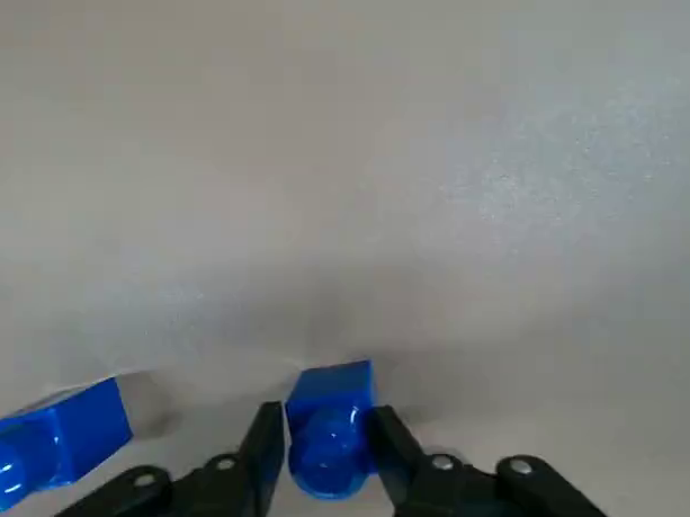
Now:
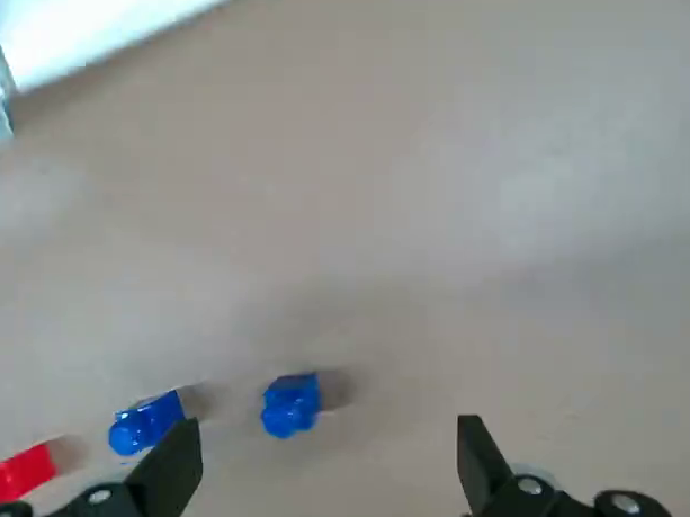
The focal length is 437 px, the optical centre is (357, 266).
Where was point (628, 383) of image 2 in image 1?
out of view
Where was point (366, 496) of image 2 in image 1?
out of view
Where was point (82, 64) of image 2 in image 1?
out of view
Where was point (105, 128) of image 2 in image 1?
out of view
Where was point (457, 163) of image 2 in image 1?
out of view
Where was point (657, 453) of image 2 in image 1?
out of view
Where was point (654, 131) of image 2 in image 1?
out of view
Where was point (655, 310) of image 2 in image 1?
out of view
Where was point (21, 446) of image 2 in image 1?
out of view
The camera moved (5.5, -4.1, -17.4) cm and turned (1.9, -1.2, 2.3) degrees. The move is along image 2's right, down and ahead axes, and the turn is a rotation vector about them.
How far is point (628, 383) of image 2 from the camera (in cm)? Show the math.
In image 1: out of view, so can't triangulate
Depth by eye: about 33.0 cm
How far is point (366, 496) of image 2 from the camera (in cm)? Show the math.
In image 1: out of view, so can't triangulate
Depth by eye: about 35.5 cm
